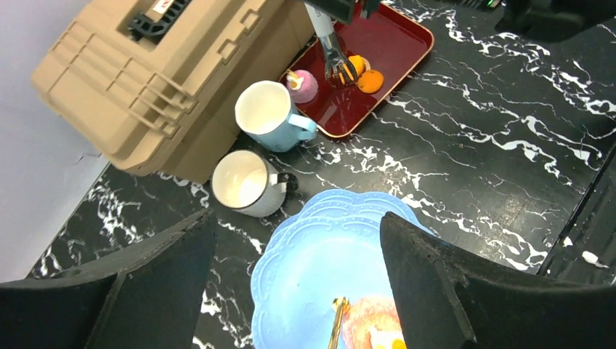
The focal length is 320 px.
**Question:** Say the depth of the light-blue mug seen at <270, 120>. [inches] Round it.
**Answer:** 17 inches

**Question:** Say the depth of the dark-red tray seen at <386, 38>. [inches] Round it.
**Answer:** 21 inches

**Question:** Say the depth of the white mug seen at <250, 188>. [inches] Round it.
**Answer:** 17 inches

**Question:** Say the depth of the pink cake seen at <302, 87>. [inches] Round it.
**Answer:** 21 inches

